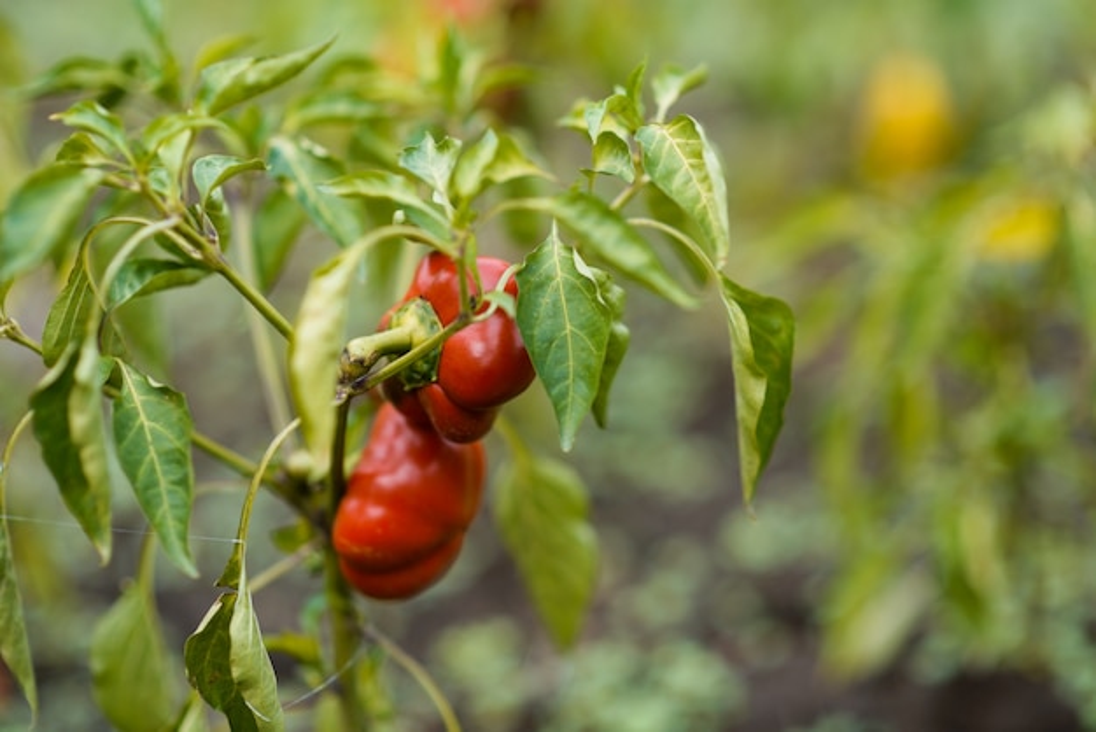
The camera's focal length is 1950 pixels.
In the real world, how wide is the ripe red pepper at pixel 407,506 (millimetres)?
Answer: approx. 53 mm
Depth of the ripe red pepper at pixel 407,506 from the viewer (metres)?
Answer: approx. 0.805 m
